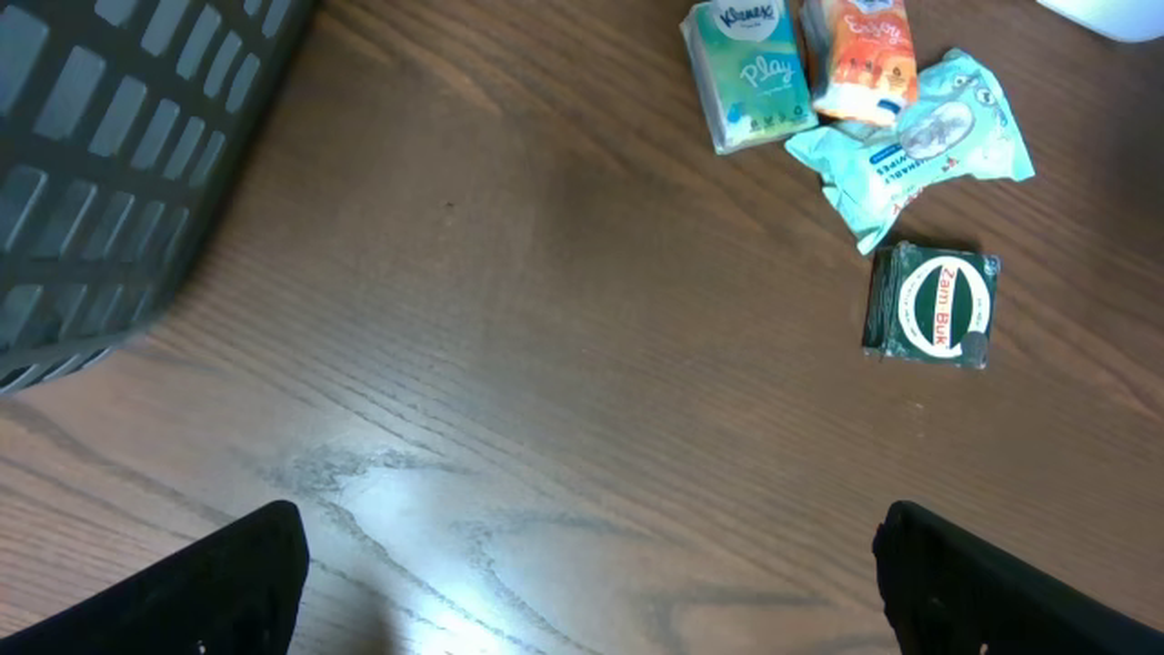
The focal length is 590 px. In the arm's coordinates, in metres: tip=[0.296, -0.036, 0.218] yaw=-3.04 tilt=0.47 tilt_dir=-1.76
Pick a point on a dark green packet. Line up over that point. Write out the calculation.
Dark green packet: pixel (932, 288)
Going straight down, the gripper lands at: (523, 385)
Gap right in the picture: about 0.221 m
Gap up in the picture: about 0.056 m
Picture right, in the arm's axes = (cos(yaw), sin(yaw)) = (cos(-3.04), sin(-3.04)) = (-0.995, -0.101)
Picture up, in the arm's axes = (-sin(yaw), cos(yaw)) = (0.101, -0.995)
Move = gap right * picture right + gap up * picture up = 0.221 * (-0.995, -0.101) + 0.056 * (0.101, -0.995) = (-0.214, -0.078) m
Goal = tip + move = (0.296, -0.036) + (-0.214, -0.078) = (0.082, -0.114) m
Distance to move = sqrt((-0.214)^2 + (-0.078)^2) = 0.228 m
Lined up already (within 0.02 m)? 0.228 >= 0.02, so no
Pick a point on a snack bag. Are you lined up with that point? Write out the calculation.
Snack bag: pixel (859, 37)
Going straight down, the gripper lands at: (523, 385)
Gap right in the picture: about 0.160 m
Gap up in the picture: about 0.177 m
Picture right, in the arm's axes = (cos(yaw), sin(yaw)) = (cos(-3.04), sin(-3.04)) = (-0.995, -0.101)
Picture up, in the arm's axes = (-sin(yaw), cos(yaw)) = (0.101, -0.995)
Move = gap right * picture right + gap up * picture up = 0.160 * (-0.995, -0.101) + 0.177 * (0.101, -0.995) = (-0.141, -0.192) m
Goal = tip + move = (0.296, -0.036) + (-0.141, -0.192) = (0.155, -0.228) m
Distance to move = sqrt((-0.141)^2 + (-0.192)^2) = 0.238 m
Lined up (within 0.02 m)? 0.238 >= 0.02, so no
